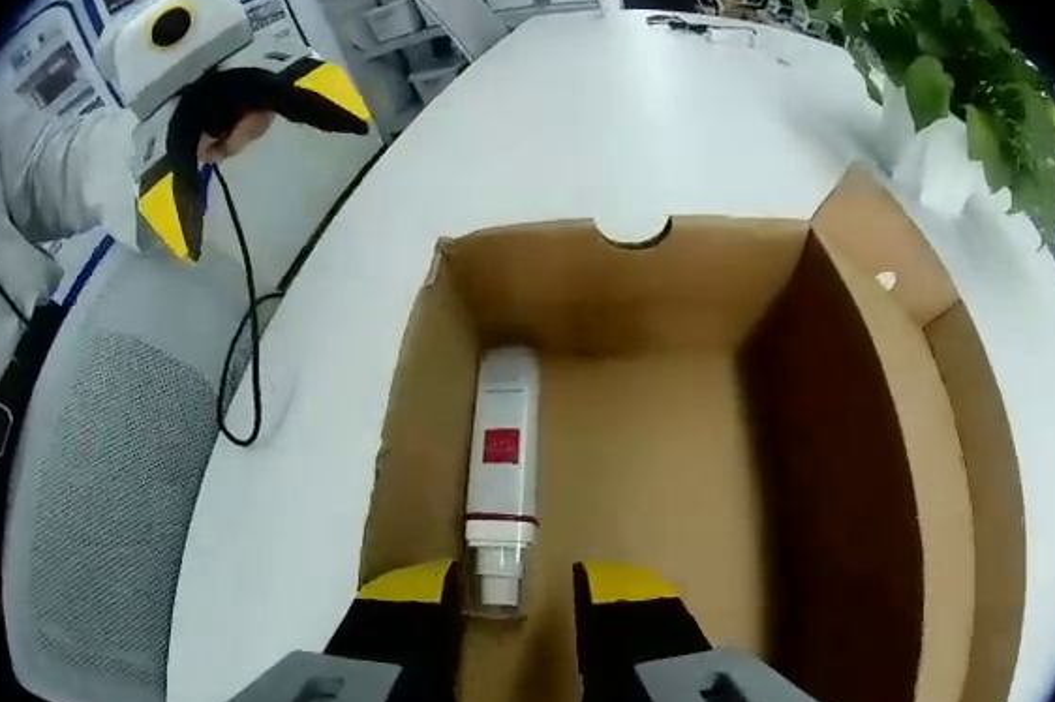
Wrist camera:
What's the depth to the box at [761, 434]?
Approximately 16.4 cm.

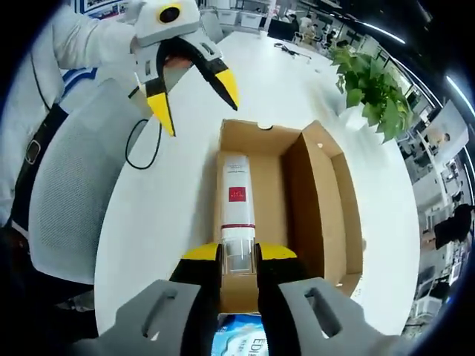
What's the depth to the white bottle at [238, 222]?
Approximately 12.4 cm.

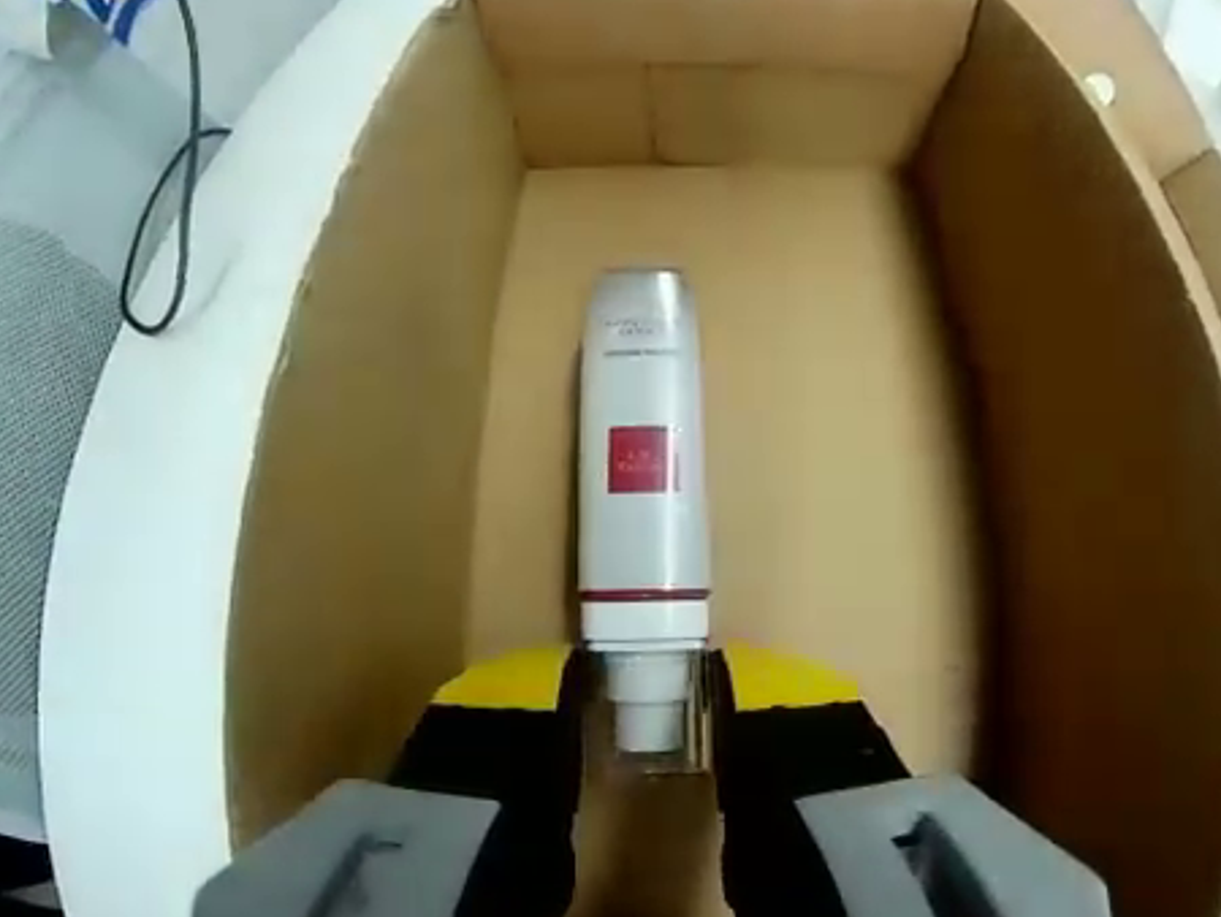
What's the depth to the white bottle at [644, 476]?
Approximately 12.5 cm.

